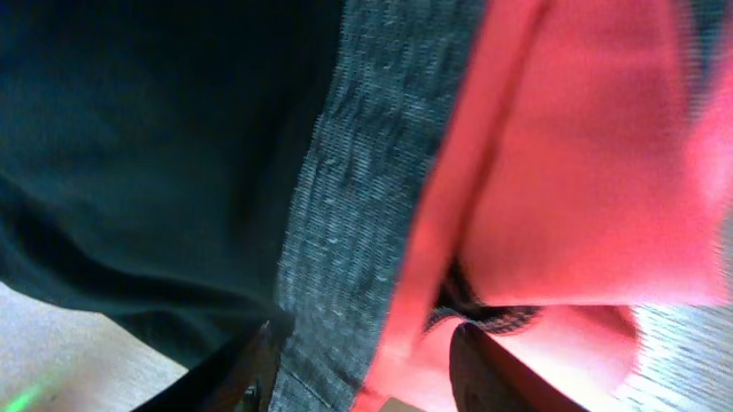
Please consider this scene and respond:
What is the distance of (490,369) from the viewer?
7.1cm

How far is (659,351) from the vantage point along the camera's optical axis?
0.15 m

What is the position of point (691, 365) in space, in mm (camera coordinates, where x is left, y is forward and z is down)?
(-133, 150, 65)

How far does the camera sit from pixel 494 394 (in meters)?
0.07

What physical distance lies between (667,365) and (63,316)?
1.114ft

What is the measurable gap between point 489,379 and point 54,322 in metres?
0.30

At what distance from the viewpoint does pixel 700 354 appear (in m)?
0.15

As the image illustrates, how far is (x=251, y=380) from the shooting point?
0.08 meters

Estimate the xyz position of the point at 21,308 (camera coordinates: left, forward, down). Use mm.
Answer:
(236, 254, 72)

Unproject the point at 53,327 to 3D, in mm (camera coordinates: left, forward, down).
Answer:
(214, 254, 85)

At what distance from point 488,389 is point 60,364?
1.069 feet

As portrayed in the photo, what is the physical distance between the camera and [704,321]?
0.14 m

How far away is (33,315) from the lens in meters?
0.25

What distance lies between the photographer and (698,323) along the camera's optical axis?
14.2 centimetres

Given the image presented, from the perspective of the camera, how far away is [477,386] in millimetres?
79
